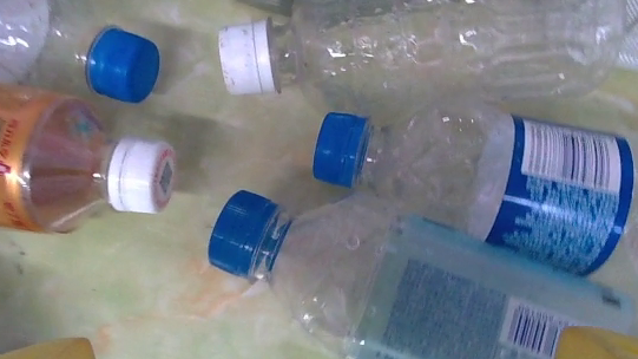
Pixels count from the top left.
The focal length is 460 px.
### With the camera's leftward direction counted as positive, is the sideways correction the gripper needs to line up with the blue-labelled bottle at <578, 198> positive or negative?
Negative

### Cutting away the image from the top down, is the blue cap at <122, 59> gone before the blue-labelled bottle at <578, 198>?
Yes

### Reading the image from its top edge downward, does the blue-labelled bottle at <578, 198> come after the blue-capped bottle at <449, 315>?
No

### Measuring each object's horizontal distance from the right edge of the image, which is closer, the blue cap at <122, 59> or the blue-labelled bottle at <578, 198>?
The blue-labelled bottle

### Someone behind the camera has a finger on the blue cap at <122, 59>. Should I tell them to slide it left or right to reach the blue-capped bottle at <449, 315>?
Right

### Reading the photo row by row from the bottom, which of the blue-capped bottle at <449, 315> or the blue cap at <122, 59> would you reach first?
The blue-capped bottle

